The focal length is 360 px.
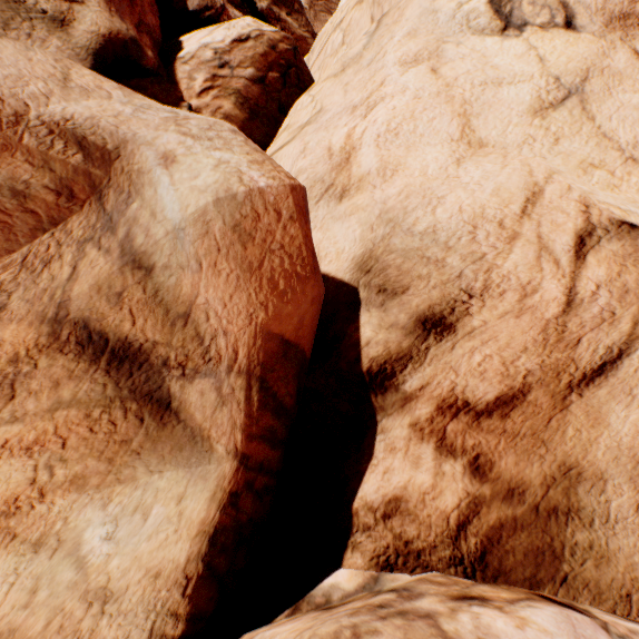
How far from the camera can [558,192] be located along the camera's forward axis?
4.10m

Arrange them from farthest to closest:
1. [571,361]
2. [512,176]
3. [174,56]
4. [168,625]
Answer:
[174,56] > [512,176] > [571,361] > [168,625]

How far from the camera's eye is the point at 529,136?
17.0 ft

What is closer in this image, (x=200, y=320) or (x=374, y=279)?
(x=200, y=320)

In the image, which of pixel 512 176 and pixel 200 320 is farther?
pixel 512 176

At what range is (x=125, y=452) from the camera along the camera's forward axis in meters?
3.38

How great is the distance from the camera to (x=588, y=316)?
12.2ft

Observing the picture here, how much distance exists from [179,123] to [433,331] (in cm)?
351

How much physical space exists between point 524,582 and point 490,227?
3695 mm

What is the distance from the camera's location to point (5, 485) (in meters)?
3.19

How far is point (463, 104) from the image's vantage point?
211 inches

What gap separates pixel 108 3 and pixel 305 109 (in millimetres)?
3492

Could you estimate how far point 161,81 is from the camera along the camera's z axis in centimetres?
679

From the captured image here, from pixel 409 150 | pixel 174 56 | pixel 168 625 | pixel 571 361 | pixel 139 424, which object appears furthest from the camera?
pixel 174 56

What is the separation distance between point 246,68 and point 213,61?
691mm

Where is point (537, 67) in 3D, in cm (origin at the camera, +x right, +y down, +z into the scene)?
(342, -396, 557)

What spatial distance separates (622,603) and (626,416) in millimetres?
1760

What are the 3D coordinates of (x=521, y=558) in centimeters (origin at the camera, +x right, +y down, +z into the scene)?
(195, 230, 342)

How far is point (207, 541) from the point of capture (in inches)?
121

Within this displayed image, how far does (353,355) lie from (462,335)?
119 cm

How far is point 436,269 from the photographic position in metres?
4.12

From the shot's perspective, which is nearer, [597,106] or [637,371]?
[637,371]

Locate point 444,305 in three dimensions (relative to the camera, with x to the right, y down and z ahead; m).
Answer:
(1.39, -0.15, 3.93)
